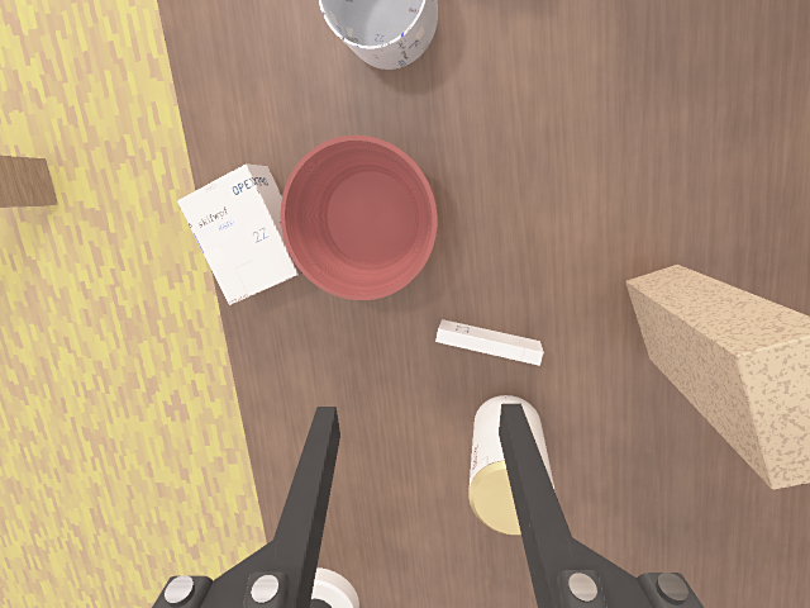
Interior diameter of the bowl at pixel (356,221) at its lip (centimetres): 13
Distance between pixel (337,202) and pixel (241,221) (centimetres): 9
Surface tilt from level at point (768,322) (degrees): 90
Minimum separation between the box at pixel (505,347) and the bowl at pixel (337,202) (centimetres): 5
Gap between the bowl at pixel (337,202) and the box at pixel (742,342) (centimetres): 17
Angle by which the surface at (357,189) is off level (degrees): 0
